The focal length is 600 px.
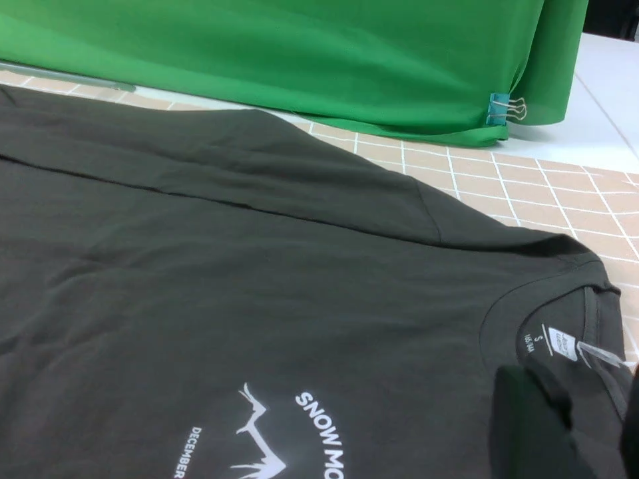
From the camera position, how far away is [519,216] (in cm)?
50.6

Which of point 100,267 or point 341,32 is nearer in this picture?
point 100,267

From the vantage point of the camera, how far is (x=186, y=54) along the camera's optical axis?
25.07 inches

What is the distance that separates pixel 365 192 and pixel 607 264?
7.96 inches

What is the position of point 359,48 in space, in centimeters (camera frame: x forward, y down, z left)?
(60.5, -19.0, -4.0)

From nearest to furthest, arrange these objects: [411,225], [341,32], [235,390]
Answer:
[235,390] → [411,225] → [341,32]

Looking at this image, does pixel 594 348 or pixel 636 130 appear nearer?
pixel 594 348

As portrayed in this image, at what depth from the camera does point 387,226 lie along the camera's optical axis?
18.63 inches

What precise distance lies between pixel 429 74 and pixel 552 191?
17.3cm

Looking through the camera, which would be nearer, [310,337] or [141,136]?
[310,337]

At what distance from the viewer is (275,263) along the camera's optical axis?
41.9 cm

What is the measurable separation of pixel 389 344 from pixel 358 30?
0.36 meters

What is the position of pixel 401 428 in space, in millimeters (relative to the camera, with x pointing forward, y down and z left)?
(312, 99, -43)

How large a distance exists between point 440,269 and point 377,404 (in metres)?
0.14

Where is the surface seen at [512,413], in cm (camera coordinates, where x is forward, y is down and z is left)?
(9.0, 2.6, -2.9)

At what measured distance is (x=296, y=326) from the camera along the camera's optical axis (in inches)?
14.51

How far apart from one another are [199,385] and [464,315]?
0.577 ft

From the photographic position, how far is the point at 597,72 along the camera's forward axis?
0.95 metres

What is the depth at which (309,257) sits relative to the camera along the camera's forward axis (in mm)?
429

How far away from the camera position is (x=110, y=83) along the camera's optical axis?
65.0cm

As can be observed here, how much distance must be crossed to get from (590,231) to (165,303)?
13.67 inches

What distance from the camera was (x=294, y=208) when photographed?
48.2 cm

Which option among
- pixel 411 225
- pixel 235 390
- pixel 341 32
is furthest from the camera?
pixel 341 32
